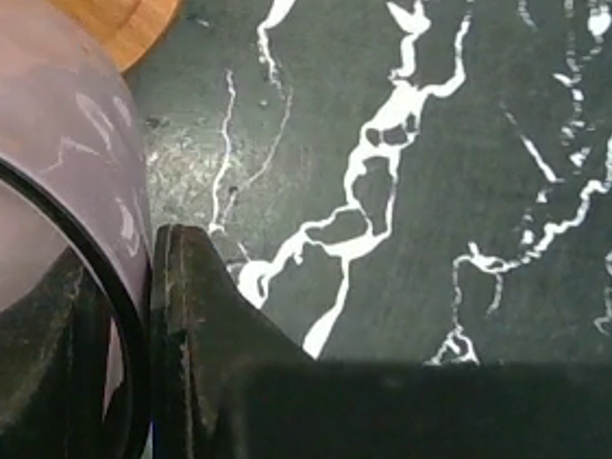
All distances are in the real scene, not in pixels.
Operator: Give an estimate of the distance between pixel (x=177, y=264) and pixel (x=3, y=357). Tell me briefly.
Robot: 3.7 cm or so.
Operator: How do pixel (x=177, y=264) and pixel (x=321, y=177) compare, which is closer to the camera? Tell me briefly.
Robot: Pixel (x=177, y=264), I think.
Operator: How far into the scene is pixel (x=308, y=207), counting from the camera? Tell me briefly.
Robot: About 26.5 cm from the camera.
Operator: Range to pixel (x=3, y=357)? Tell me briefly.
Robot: 8.3 cm or so.
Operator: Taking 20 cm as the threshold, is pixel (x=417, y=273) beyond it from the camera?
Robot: Yes.
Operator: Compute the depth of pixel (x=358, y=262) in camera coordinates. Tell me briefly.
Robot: Around 27.6 cm.
